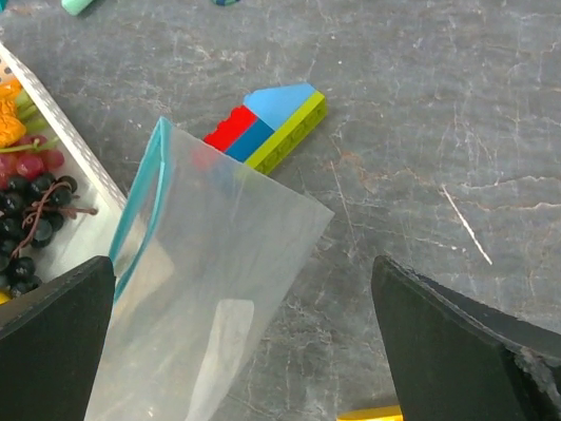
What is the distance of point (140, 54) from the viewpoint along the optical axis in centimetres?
43.8

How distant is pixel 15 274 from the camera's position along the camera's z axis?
1.156 feet

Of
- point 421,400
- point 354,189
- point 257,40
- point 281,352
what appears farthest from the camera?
point 257,40

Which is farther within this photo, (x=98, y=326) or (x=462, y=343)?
(x=98, y=326)

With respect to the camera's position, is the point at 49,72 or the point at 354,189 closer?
the point at 354,189

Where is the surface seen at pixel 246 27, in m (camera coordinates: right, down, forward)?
(-0.033, -0.172, 0.429)

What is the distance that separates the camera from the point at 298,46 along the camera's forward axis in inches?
16.36

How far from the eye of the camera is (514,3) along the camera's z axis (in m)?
0.397

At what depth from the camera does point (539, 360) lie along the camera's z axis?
0.071 m

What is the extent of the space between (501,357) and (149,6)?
46.9 centimetres

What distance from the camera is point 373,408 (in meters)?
0.322

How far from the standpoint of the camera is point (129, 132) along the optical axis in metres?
0.418

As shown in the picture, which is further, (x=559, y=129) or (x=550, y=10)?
(x=550, y=10)

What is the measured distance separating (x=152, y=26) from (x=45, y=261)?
248mm

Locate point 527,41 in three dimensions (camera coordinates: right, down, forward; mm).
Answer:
(201, -138, 387)

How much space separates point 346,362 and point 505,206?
169mm

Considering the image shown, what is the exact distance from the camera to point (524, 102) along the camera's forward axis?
14.77 inches

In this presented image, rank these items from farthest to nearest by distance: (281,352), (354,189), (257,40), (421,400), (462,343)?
(257,40) → (354,189) → (281,352) → (421,400) → (462,343)

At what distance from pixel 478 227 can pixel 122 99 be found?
1.088 ft

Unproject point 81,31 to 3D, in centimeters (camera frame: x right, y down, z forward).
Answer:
(-20.6, -18.5, 45.6)

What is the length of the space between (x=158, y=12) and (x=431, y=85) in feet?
0.890

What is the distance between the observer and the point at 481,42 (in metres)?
0.393

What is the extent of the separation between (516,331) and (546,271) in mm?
294
